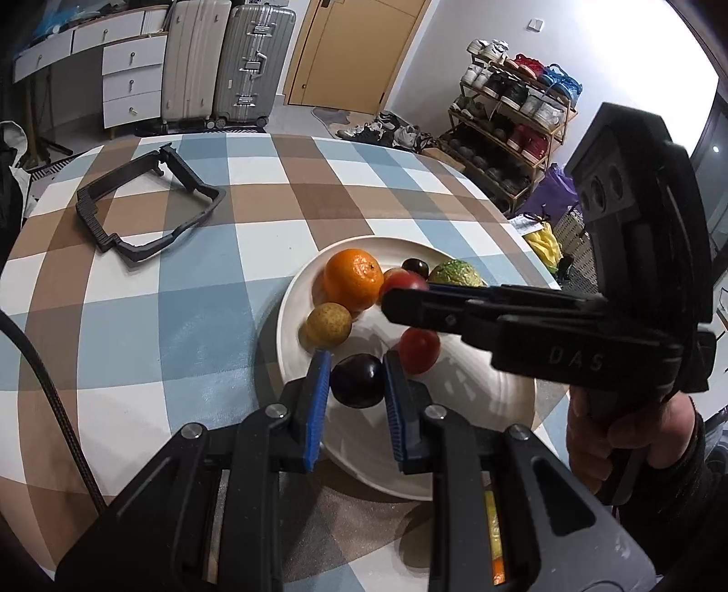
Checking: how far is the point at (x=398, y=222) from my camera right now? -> Approximately 0.35 m.
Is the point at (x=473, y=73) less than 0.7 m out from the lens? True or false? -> False.
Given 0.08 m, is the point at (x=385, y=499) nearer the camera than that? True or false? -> False.
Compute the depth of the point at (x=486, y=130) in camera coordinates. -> Approximately 1.57 m.
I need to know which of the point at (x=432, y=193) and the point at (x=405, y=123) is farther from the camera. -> The point at (x=405, y=123).
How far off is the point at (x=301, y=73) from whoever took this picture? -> Approximately 2.06 m.
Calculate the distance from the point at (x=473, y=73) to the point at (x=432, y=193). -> Approximately 1.78 m.
